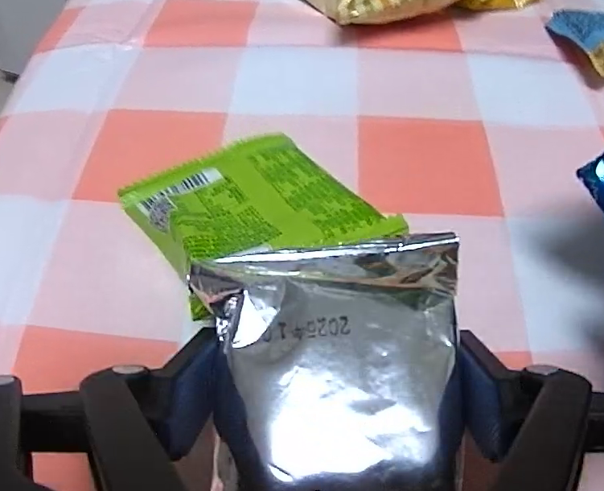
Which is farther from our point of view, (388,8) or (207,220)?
(388,8)

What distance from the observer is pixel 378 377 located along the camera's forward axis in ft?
0.407

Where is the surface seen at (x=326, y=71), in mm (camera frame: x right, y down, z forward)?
(11, -81, 273)

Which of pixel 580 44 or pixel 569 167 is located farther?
pixel 580 44

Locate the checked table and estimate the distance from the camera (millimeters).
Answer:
[410, 175], 228 millimeters

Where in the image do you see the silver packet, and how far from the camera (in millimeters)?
[346,352], 128 millimeters

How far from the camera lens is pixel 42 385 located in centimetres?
17.4

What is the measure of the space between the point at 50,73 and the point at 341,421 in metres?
0.245

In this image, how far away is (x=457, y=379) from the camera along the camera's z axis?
4.92 inches

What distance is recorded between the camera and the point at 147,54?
288mm

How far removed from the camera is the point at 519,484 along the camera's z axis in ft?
0.221

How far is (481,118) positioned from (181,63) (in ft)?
0.477

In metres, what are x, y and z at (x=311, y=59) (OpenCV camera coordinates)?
(0.004, -0.090, 0.281)

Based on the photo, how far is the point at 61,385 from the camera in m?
0.175

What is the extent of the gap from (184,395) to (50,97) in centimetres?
20.8

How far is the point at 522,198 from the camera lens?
22.0cm

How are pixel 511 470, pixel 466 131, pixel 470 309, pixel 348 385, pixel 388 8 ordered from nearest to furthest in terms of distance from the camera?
pixel 511 470 → pixel 348 385 → pixel 470 309 → pixel 466 131 → pixel 388 8

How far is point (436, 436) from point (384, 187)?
12.3cm

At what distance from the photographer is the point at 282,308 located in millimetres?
134
